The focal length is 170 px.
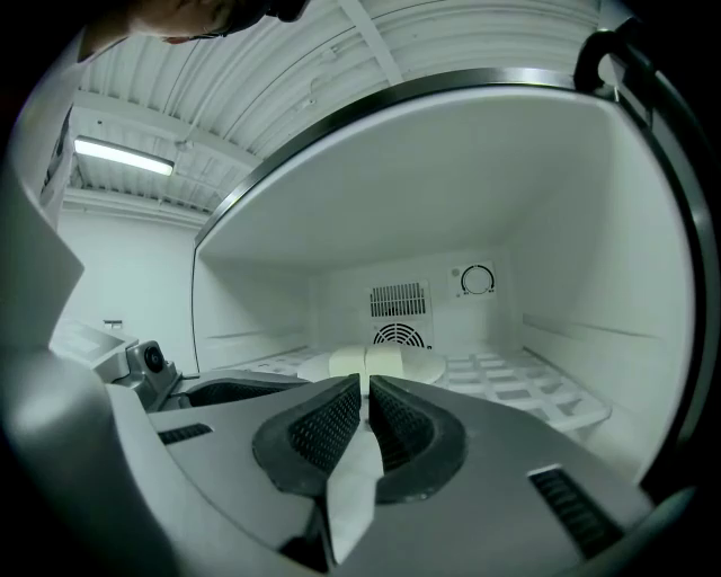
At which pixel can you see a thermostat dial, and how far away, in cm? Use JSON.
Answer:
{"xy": [478, 280], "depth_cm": 21.0}

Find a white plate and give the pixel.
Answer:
(424, 365)

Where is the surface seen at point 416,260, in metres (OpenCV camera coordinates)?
(0.090, -0.047, 0.254)

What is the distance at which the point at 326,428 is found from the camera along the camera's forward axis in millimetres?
66

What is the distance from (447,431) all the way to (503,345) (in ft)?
0.733

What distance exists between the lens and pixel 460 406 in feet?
0.198

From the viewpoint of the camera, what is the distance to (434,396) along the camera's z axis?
72 mm

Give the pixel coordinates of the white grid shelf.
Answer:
(530, 385)

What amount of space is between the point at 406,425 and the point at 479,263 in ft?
0.756

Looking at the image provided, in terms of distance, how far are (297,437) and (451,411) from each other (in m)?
0.063

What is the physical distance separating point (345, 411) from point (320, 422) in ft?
0.071

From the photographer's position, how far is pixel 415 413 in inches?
2.45

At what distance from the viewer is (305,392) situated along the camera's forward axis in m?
0.074

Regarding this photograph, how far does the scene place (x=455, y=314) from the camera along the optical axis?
0.224m

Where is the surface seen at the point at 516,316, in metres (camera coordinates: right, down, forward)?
(0.212, 0.034, 0.178)

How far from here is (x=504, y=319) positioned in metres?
0.190

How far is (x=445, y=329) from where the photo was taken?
23.0 centimetres
